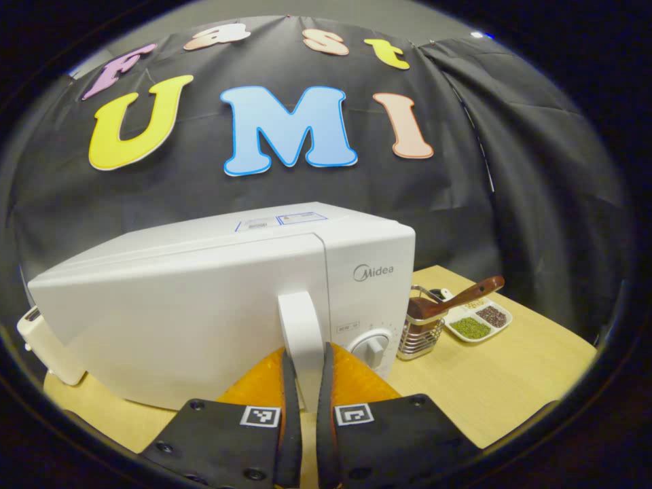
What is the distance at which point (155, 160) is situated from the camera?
0.373 m

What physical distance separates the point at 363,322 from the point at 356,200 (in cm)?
46.8

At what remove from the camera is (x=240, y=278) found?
12.6cm

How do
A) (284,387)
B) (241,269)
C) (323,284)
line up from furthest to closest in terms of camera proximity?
(323,284), (241,269), (284,387)

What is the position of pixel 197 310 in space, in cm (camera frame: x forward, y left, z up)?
(12.1, 8.5, -5.1)

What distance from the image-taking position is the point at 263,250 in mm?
131

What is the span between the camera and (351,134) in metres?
0.554

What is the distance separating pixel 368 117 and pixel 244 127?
0.373 meters

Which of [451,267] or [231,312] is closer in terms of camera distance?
[231,312]

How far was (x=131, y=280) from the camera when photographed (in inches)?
3.92

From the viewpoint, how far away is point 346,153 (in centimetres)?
55.5

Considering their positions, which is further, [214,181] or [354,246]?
[214,181]

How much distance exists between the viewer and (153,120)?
33.4 centimetres

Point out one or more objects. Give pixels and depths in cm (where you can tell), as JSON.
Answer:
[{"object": "metal utensil holder", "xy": [420, 325], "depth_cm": 28.3}, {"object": "cream appliance", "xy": [49, 346]}, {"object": "white microwave oven", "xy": [196, 299], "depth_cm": 11.9}]

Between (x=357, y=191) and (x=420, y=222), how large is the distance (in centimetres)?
23.8

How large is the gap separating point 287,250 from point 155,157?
0.522 metres

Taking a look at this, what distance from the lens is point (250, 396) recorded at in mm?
73

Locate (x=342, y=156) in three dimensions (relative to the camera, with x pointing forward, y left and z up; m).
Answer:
(0.552, -0.050, 0.274)
